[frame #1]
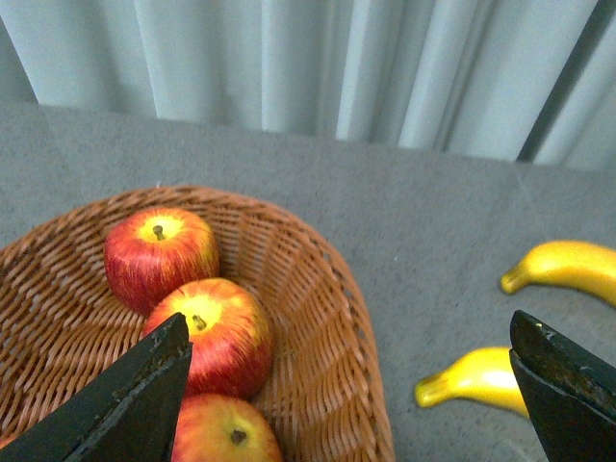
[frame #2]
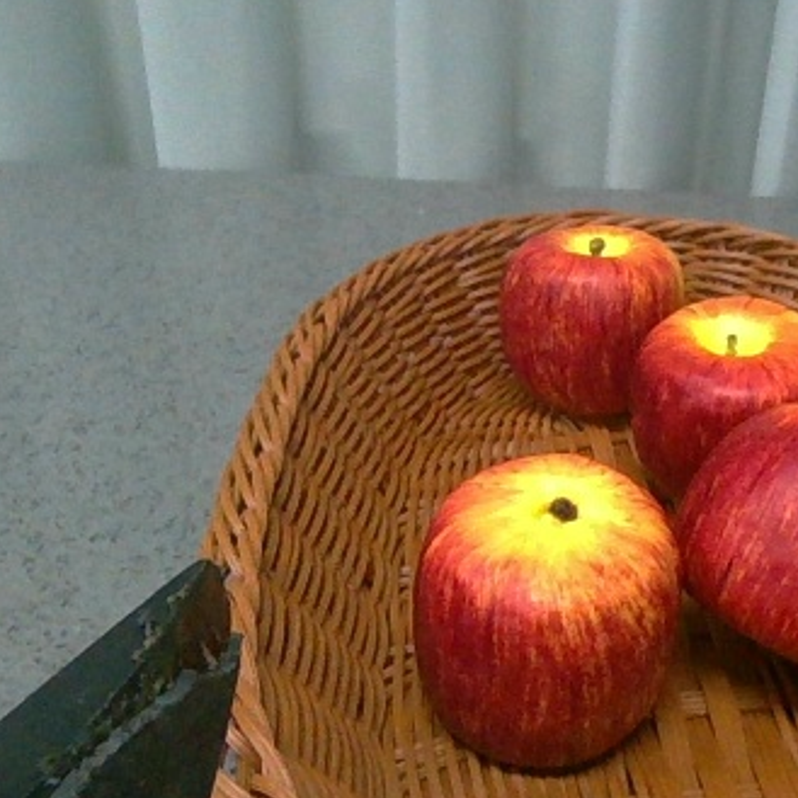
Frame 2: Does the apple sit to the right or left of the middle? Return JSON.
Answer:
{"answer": "right"}
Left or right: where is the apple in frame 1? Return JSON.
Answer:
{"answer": "left"}
